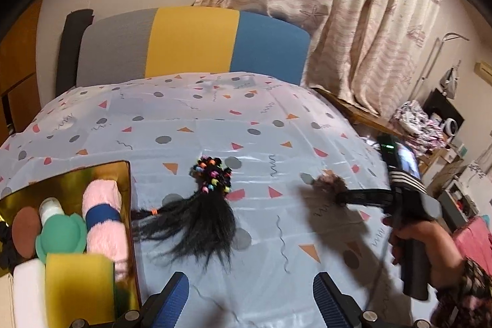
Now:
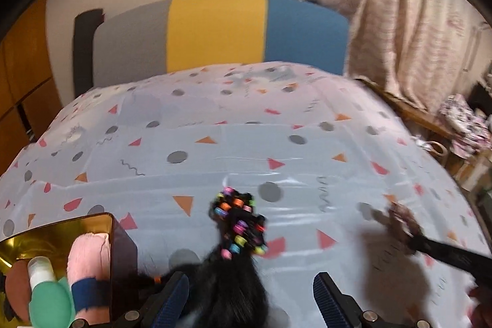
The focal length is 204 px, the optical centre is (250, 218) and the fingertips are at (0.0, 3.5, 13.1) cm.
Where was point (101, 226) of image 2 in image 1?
[111, 174]
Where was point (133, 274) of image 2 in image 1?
[136, 210]
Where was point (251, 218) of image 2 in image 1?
[221, 171]
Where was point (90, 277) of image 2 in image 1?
[104, 204]
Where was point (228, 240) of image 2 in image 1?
[205, 184]
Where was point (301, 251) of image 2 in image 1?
[256, 197]
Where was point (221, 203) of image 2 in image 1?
[199, 163]
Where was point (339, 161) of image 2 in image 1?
[286, 146]
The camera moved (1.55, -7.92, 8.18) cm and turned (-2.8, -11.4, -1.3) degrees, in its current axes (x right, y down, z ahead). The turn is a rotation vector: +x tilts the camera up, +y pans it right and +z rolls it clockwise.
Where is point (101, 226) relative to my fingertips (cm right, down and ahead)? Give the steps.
Same point in image 1: (111, 174)
Lens distortion: significant, but it mostly cancels in the depth
Corrected for the turn = (111, 174) rotated by (2.8, 11.4, 1.3) degrees = (164, 166)
Parallax in x = 164 − 101 = 63 px
Pixels from centre = 164 − 250 = -86 px
Depth = (focal length × move right − pixels from centre × move ahead) / parallax = (204 × 1.55 − (-86) × 8.18) / 63 = (316.2 − (-703.48)) / 63 = 1019.68 / 63 = 16.2 cm
Right of the camera ≈ -14.7 cm
Down from the camera ≈ 0.8 cm
From the fingertips = (right, down, depth) − fingertips = (-14.7, 0.8, 16.2) − (0.0, 3.5, 13.1) = (-14.7, -2.7, 3.1) cm
Between the fingers? no
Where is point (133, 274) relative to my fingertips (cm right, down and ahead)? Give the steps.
Same point in image 1: (136, 210)
Lens distortion: too large to triangulate
Estimated depth ≈ 16.1 cm
Right of the camera ≈ -10.8 cm
Down from the camera ≈ 5.2 cm
From the fingertips = (right, down, depth) − fingertips = (-10.8, 5.2, 16.1) − (0.0, 3.5, 13.1) = (-10.8, 1.7, 3.0) cm
Between the fingers? no
